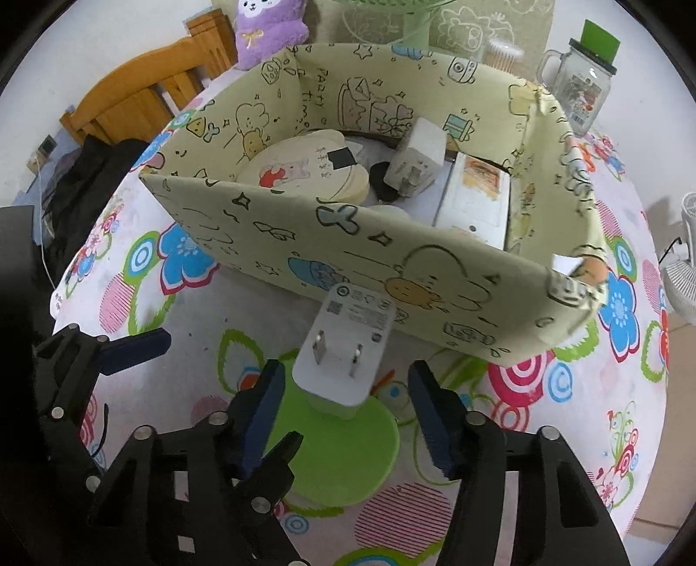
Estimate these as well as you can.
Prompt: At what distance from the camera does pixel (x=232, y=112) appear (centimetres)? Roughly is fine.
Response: Estimated at 12 centimetres.

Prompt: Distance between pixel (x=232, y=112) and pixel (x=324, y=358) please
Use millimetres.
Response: Best guess: 146 millimetres.

